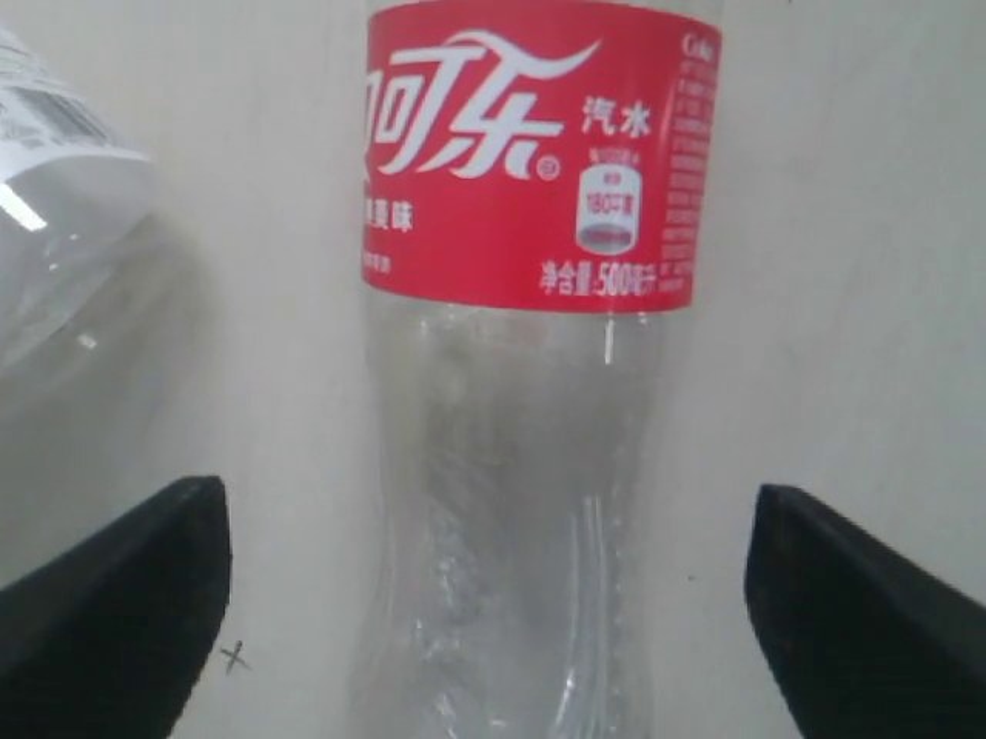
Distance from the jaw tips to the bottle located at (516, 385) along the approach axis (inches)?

2.5

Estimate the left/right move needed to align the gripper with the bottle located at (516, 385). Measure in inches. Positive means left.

-0.2

